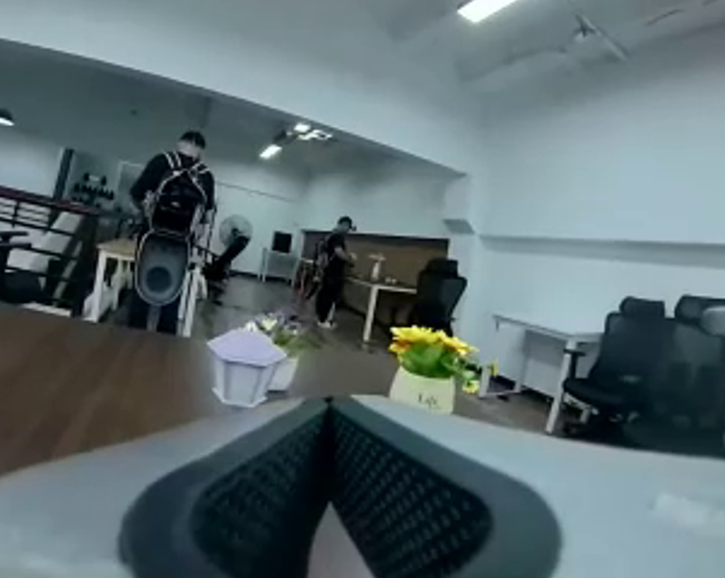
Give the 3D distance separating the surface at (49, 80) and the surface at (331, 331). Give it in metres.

5.07 meters

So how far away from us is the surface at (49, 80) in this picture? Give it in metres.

3.18 meters

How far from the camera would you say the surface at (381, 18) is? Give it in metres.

2.91 meters

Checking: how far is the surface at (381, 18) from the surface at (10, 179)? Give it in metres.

5.23 meters

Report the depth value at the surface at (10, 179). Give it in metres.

3.43 meters

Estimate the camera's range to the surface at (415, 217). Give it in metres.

4.68 meters

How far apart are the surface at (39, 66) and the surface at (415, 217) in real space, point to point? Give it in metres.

5.54 meters

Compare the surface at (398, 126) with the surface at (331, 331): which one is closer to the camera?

the surface at (398, 126)

